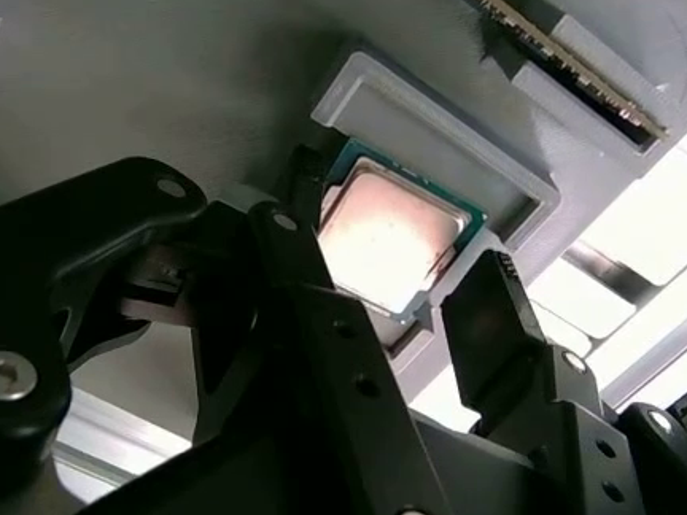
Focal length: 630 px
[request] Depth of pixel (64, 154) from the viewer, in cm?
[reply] 15.5 centimetres or so.
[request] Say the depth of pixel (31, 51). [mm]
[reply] Somewhere near 142 millimetres.
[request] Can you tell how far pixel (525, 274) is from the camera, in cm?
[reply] The camera is 16.6 centimetres from pixel (525, 274).
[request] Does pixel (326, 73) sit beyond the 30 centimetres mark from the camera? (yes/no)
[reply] no
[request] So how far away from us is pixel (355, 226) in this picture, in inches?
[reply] Roughly 5.8 inches from the viewpoint.
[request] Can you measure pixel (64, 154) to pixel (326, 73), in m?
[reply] About 0.068 metres apart.
